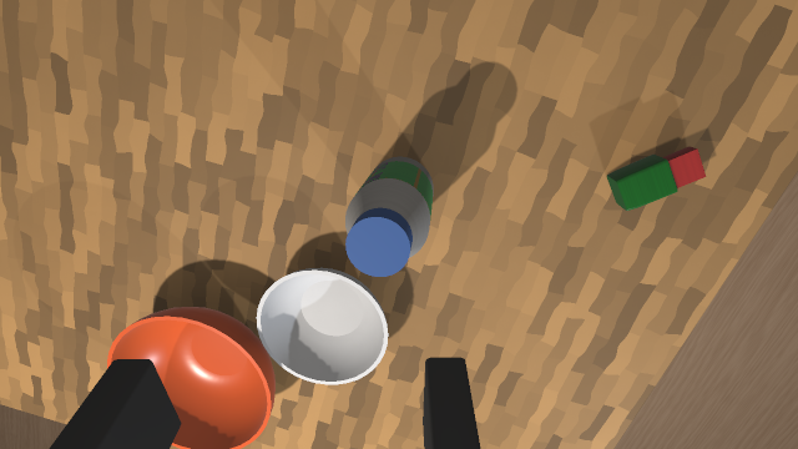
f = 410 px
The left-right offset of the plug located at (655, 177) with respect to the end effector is 18 cm right.
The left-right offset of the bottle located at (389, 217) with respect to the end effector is 2 cm right.
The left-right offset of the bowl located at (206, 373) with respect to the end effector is 14 cm left.
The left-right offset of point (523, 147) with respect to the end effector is 11 cm right.
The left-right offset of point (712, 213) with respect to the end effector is 23 cm right.
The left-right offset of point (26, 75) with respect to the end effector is 23 cm left.
